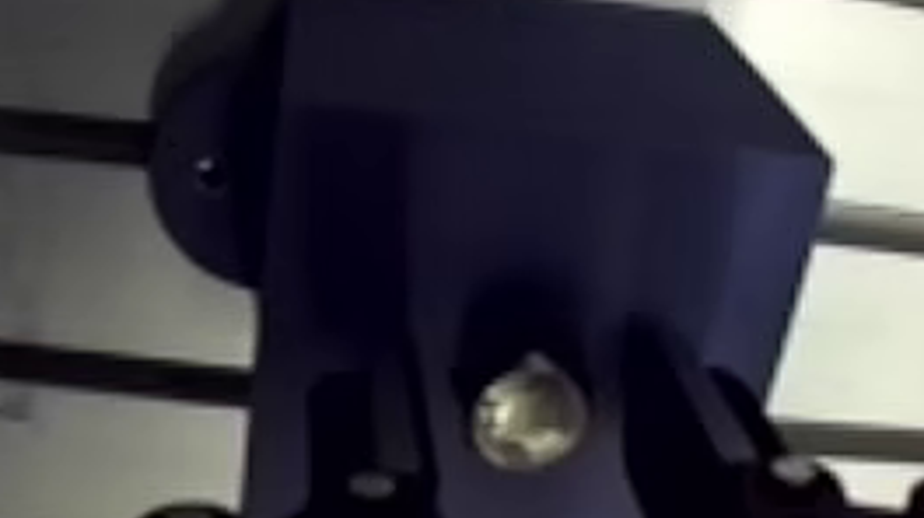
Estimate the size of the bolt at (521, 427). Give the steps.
Real size ≈ 1.6 cm
Endpoints: (489, 461), (570, 379)
Apparent size = √((570 - 489)² + (461 - 379)²) = 115 px
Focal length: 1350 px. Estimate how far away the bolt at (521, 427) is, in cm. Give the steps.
Depth = focal length · real size / apparent size = 1350 · 1.6 / 115 = 18.8 cm
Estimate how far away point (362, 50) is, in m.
0.189
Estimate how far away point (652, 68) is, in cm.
19.6
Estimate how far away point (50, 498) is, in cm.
28.3
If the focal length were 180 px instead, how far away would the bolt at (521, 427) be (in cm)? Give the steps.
Depth = focal length · real size / apparent size = 180 · 1.6 / 115 = 2.5 cm
